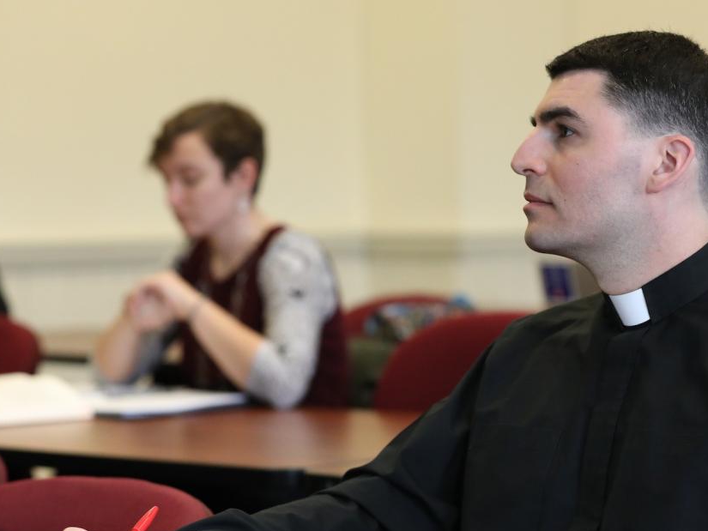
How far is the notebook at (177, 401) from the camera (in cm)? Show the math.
Edges: (90, 402), (247, 402)
Actual span: about 33.7 cm
Span in the image = 247 - 90 = 157 px
Focal length: about 1500 px
Distance = focal length * actual span / span in the image = 1500 * 33.7 / 157 = 322.0 cm
